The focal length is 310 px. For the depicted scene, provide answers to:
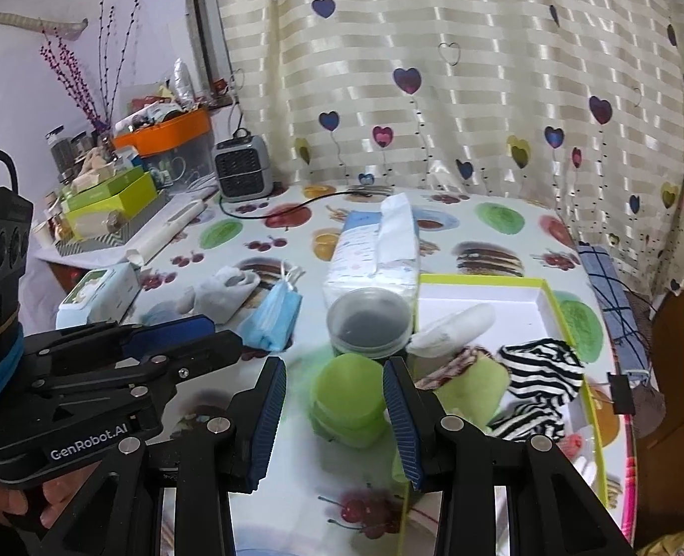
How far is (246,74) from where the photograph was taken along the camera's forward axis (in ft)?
1.790

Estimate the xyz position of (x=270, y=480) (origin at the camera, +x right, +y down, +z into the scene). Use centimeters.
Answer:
(-5.4, 15.5, 19.3)

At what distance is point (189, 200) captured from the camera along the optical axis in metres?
0.698

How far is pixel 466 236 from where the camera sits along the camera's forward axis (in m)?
0.424

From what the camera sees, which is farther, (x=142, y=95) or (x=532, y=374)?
(x=142, y=95)

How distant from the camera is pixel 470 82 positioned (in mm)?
493

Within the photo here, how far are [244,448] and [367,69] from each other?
0.693 m

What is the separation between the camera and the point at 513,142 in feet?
1.822

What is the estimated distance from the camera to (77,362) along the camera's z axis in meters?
0.116

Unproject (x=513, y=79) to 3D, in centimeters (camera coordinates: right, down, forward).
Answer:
(35.3, -40.9, 45.6)

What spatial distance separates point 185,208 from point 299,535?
2.029ft

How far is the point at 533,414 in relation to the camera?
0.162m

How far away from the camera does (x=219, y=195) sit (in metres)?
0.670

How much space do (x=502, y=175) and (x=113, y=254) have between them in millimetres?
886

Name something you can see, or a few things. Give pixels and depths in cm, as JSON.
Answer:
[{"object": "black-and-white striped cloth", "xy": [541, 378], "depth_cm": 20.0}, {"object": "tissue pack", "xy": [376, 254], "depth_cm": 28.2}, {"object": "green-rimmed white box", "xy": [548, 298], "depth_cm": 27.3}, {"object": "wet-wipe pack", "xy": [99, 293], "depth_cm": 31.5}, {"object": "green sponge", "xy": [346, 398], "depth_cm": 18.5}, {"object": "lidded dark jar", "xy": [369, 323], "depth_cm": 23.6}]

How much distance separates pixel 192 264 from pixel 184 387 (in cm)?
23.4

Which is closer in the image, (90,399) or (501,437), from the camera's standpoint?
(90,399)
